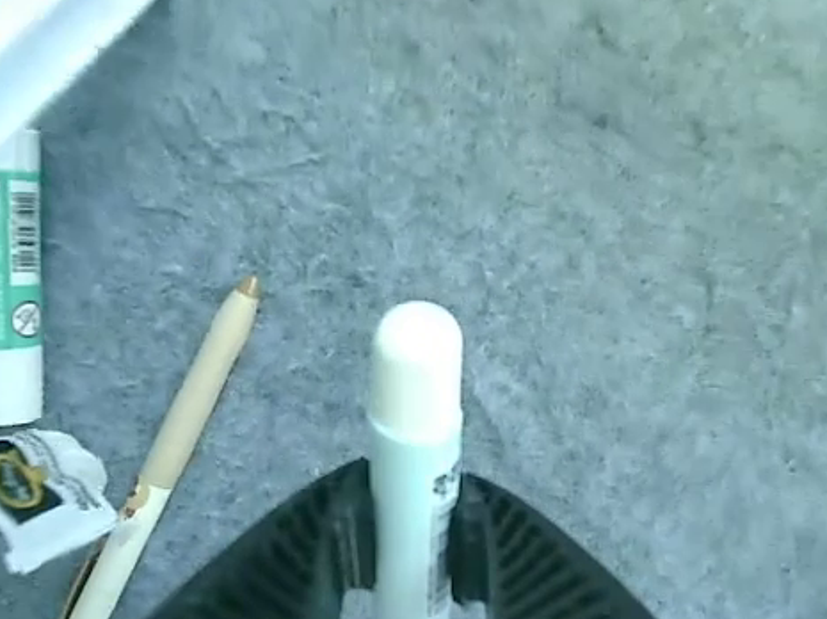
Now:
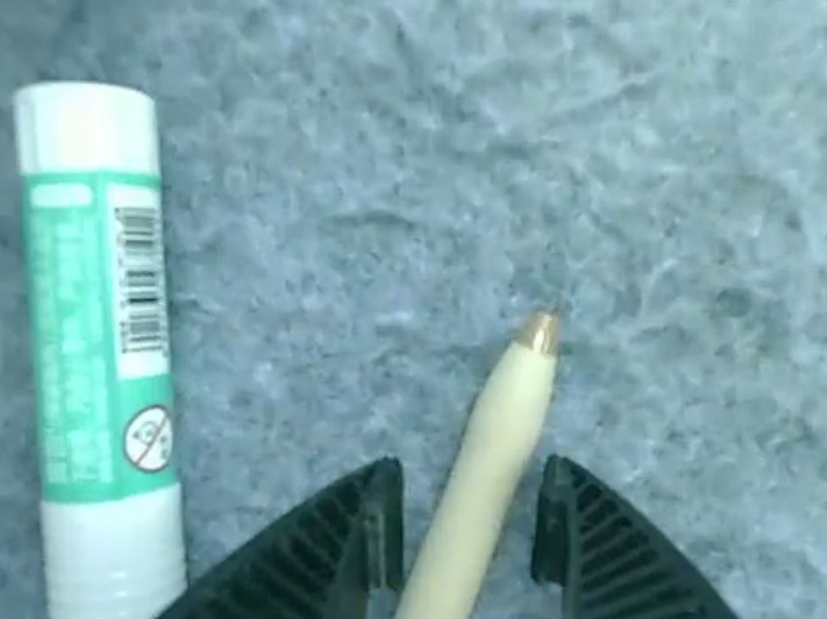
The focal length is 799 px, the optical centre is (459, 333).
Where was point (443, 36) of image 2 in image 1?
[211, 115]
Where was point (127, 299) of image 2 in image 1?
[17, 242]
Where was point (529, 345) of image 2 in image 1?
[243, 292]
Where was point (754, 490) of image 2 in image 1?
[360, 378]
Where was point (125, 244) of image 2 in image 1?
[17, 212]
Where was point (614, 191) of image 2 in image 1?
[301, 214]
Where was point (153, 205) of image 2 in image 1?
[35, 191]
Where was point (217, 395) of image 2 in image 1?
[69, 301]
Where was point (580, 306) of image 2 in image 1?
[277, 273]
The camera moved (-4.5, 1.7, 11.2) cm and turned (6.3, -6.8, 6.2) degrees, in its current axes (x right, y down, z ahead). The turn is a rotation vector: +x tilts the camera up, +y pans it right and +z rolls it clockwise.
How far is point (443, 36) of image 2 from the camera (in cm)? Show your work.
Match in image 1: (211, 115)
Lens distortion: small
With the camera's turn undone = (211, 115) rotated by (-6.3, 6.8, -6.2) degrees = (300, 233)
Parallax in y = 233 - 36 = 197 px
Pixels from centre = 233 - 333 = -100 px
Depth = (focal length × move down - pixels from centre × move ahead) / parallax = (799 × 1.7 - (-100) × 11.2) / 197 = (1358.3 - (-1120)) / 197 = 2478.3 / 197 = 12.6 cm
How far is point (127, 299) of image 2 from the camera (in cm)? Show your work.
Match in image 1: (17, 242)
Lens distortion: small
With the camera's turn undone = (17, 242) rotated by (-6.3, 6.8, -6.2) degrees = (133, 373)
Parallax in y = 373 - 299 = 74 px
Pixels from centre = 373 - 333 = 40 px
Depth = (focal length × move down - pixels from centre × move ahead) / parallax = (799 × 1.7 - 40 × 11.2) / 74 = (1358.3 - 448) / 74 = 910.3 / 74 = 12.3 cm
